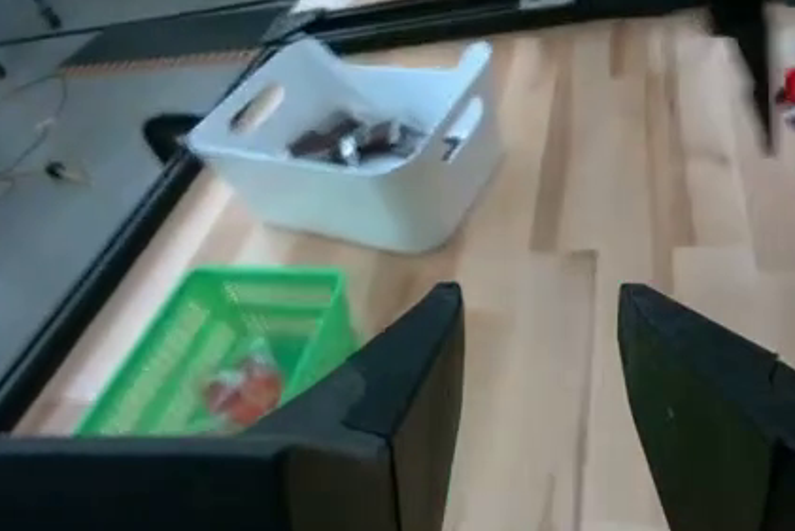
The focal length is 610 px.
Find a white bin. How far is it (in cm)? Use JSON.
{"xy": [391, 205], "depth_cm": 36.6}
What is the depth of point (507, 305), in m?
0.36
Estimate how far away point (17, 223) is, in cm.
226.7
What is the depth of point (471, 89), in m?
0.39
